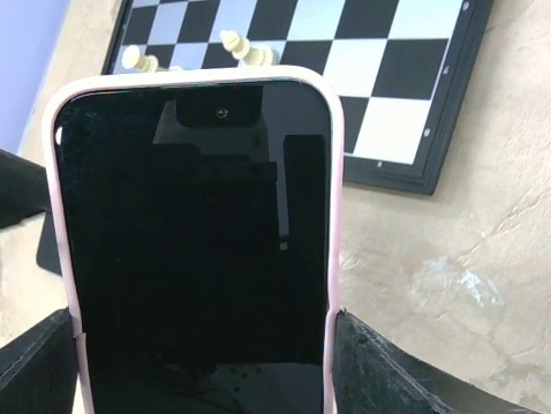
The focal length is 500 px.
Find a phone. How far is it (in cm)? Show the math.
Location: (197, 279)
Edge pixels: (69, 299), (334, 299)
Size in pixels = 334 - 69 = 265 px
Actual size ≈ 7.2 cm
Depth = focal length * actual size / size in pixels = 500 * 7.2 / 265 = 13.6 cm
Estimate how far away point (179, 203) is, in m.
0.128
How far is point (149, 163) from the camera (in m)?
0.124
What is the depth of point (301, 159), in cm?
12.4
